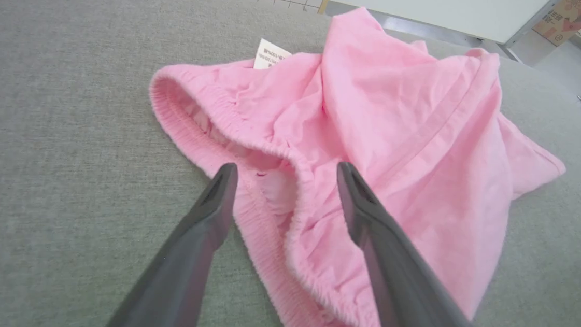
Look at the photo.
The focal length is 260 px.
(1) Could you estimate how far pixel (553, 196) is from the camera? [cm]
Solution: 24.7 centimetres
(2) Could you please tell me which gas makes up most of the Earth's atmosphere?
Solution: Nitrogen makes up most of the Earth's atmosphere.
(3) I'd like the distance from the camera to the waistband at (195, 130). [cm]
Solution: 14.8 centimetres
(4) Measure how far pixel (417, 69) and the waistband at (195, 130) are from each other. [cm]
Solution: 16.0 centimetres
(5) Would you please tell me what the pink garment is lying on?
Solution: The pink garment is on a grey surface.
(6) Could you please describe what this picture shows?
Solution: A crumpled piece of clothing with a gathered elastic band and a small label lies on a flat surface, with the two dark fingers of a gripper reaching over it.
